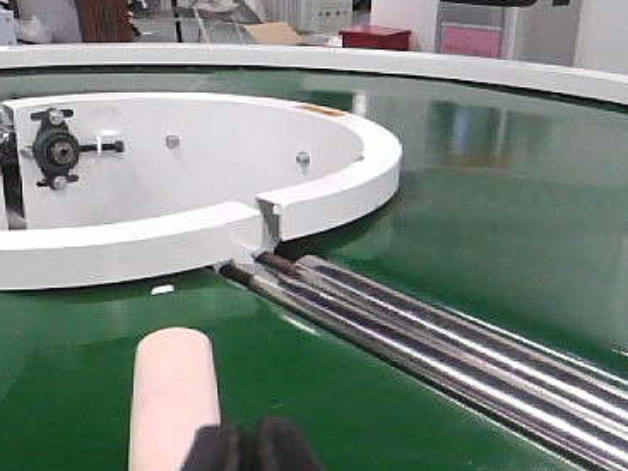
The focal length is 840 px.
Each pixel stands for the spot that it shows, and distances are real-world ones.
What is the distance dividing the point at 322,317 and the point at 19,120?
25.19 inches

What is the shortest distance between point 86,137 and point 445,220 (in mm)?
537

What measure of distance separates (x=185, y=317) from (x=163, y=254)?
6.5cm

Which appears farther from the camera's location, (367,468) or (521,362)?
(521,362)

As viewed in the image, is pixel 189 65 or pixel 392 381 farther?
pixel 189 65

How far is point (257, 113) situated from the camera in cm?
110.3

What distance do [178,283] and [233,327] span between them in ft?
0.288

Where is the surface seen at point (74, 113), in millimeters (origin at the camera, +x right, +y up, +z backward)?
(-314, 161, -1101)

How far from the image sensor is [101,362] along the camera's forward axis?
1.668ft

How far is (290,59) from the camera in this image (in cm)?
168.1

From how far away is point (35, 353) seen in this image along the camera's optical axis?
51.3 centimetres

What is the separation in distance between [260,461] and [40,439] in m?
0.358

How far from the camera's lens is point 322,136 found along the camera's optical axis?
3.360ft

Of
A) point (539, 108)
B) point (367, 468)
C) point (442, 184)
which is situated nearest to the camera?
point (367, 468)

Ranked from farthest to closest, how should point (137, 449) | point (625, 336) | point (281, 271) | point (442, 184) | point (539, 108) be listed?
point (539, 108)
point (442, 184)
point (281, 271)
point (625, 336)
point (137, 449)

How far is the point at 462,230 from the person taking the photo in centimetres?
77.1

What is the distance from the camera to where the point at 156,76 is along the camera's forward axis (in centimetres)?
155.7

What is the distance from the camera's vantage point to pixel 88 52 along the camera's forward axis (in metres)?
1.648

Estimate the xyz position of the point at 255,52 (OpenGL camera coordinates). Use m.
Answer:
(-0.114, 0.363, -1.693)

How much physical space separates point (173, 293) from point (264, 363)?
12.2 centimetres

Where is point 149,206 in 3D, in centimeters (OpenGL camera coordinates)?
(-22.2, 4.0, -114.1)

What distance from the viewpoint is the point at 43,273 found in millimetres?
588

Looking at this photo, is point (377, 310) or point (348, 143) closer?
point (377, 310)
